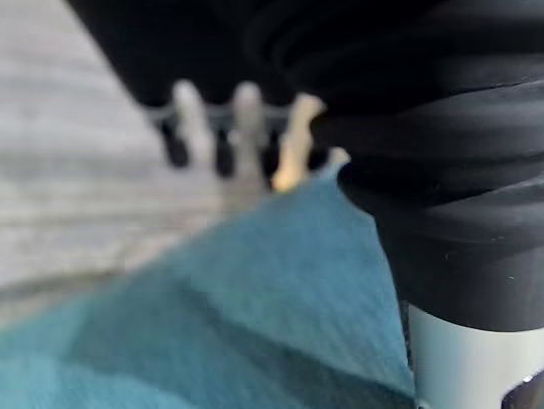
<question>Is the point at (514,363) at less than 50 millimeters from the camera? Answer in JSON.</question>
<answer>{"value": false}</answer>
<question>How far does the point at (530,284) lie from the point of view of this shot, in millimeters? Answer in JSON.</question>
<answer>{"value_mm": 69}</answer>
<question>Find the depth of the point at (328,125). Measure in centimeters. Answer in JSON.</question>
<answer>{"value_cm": 7.6}</answer>
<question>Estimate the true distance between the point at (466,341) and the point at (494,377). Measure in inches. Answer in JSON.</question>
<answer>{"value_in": 0.5}</answer>
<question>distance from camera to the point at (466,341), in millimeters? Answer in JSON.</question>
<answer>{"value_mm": 78}</answer>
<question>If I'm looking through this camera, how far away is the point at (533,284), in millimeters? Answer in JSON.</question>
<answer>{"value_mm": 69}</answer>
